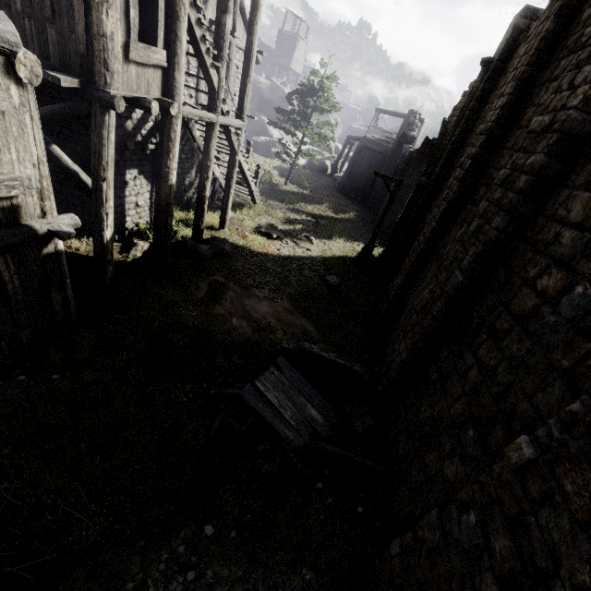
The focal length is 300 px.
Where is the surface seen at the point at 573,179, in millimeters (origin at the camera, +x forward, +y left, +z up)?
(4508, -4247, 1768)

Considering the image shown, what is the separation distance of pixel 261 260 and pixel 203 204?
11.4ft

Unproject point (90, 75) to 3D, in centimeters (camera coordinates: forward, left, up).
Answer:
(603, 419, 449)

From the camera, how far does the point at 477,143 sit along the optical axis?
8.73m

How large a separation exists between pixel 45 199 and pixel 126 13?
13.8 ft

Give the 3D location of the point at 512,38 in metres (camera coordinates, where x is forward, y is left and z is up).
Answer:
(10.89, -8.01, 9.48)

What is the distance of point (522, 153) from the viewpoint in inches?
221

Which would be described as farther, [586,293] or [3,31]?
[3,31]

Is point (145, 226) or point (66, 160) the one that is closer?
point (66, 160)

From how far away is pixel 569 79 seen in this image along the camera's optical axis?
5051 millimetres

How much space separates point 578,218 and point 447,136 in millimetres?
11615

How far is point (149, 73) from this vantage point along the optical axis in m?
7.09

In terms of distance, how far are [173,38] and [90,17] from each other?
2192mm

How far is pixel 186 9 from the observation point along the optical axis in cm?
720

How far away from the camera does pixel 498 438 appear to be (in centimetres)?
384

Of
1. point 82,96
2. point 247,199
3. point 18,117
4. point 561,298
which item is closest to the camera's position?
point 561,298

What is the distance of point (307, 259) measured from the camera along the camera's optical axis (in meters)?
15.1

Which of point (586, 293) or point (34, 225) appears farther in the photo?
point (34, 225)

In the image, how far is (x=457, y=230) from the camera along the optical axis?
8.49 m

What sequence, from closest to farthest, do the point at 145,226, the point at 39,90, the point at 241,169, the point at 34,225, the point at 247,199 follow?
the point at 34,225
the point at 39,90
the point at 145,226
the point at 241,169
the point at 247,199

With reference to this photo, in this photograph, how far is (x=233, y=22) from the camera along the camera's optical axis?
41.9ft

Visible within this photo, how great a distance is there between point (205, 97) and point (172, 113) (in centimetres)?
628

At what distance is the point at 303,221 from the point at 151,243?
10921 mm
